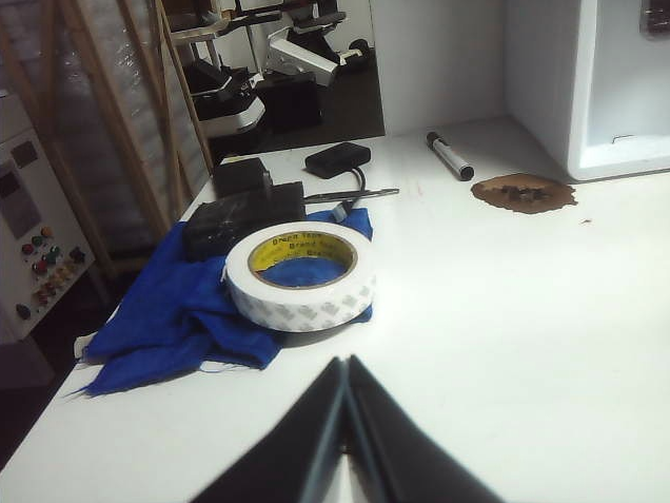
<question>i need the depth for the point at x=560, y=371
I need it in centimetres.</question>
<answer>27.9</answer>
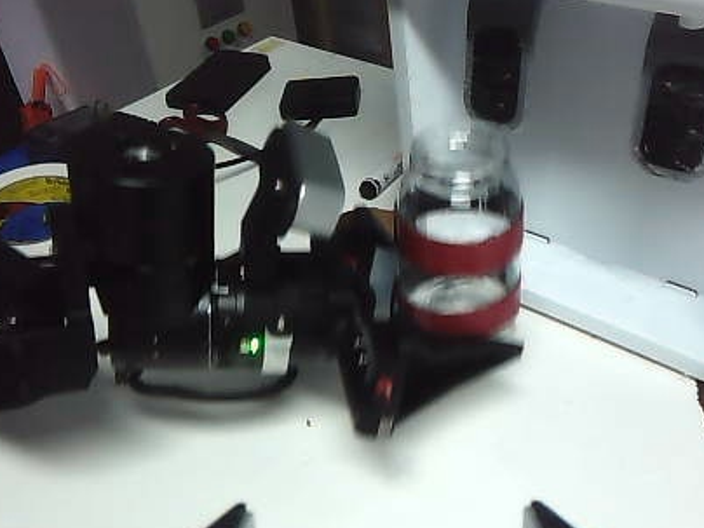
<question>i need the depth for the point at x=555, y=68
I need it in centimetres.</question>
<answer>43.0</answer>
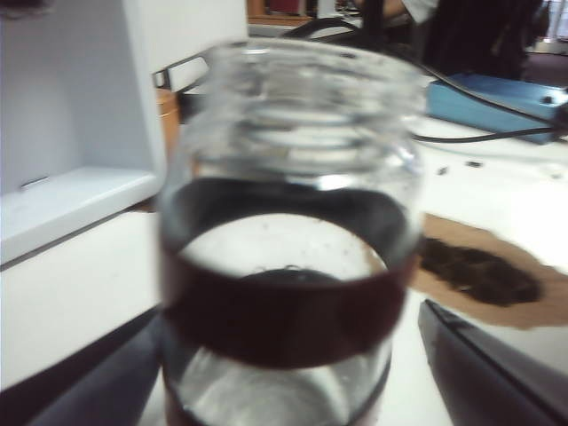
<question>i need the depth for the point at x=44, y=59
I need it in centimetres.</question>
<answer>23.4</answer>
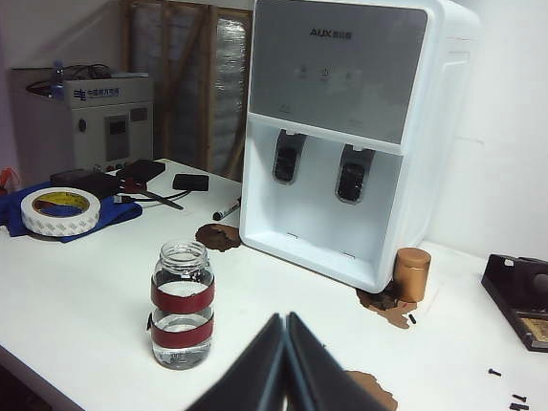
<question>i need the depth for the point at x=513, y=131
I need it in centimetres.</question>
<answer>66.0</answer>
